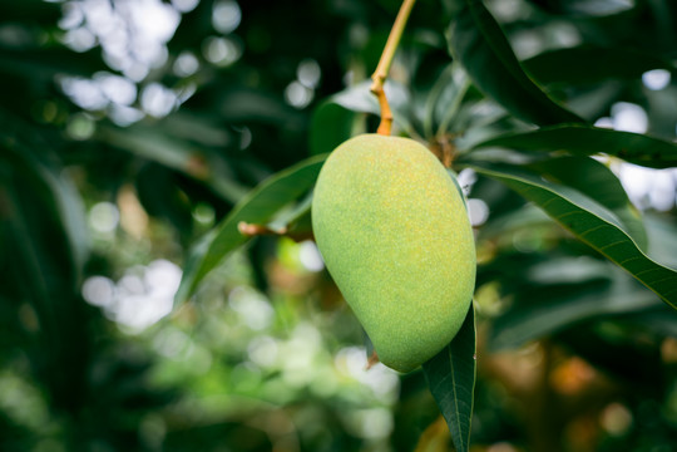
What is the longest dimension of the green mango at pixel <395, 245>? A rough figure will do.
~4 inches

The green mango at pixel <395, 245> less wide than 4.2 inches?
yes

Please report the distance between the lens and the twig at pixel <257, 230>. A rough figure will do.
~18 inches

Let me check the distance from the green mango at pixel <395, 245> to the twig at pixel <257, 230>. A rough figure will do.
~5 inches

Which of the green mango at pixel <395, 245> or the blurred leaf at pixel <250, 214> is the shorter distance from the camera?
the green mango

